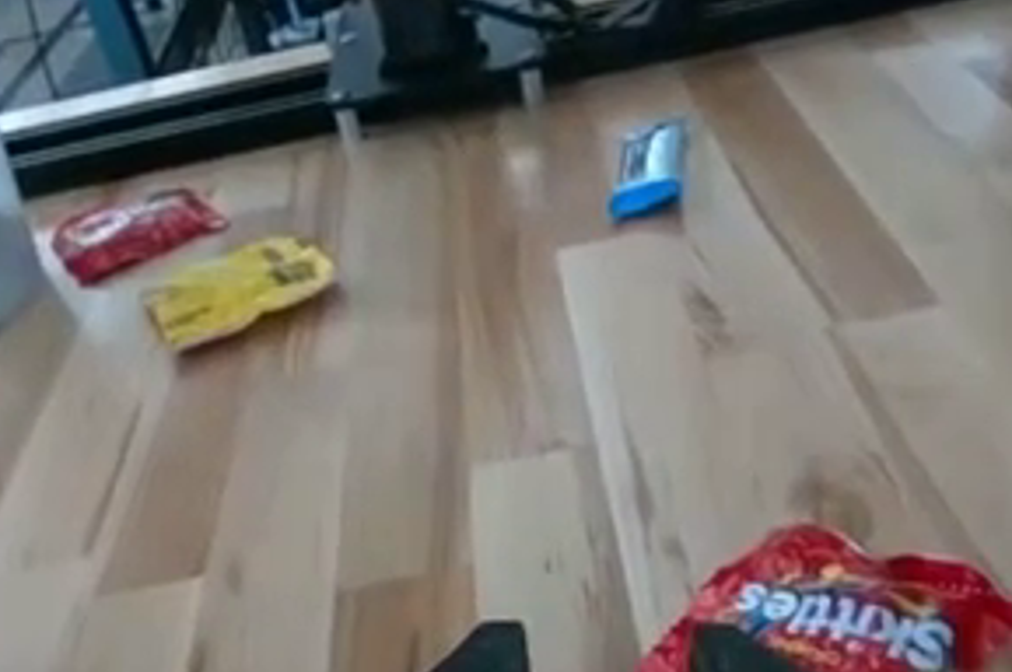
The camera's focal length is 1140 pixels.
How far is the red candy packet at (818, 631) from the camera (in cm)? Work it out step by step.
Physical size ≈ 7.5 cm
Edges: (692, 604), (983, 667)
Apparent size = √((983 − 692)² + (667 − 604)²) = 298 px
Depth = focal length × physical size / apparent size = 1140 × 7.5 / 298 = 28.7 cm
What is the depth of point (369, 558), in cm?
35.9
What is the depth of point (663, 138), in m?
0.54
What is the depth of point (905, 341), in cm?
39.5
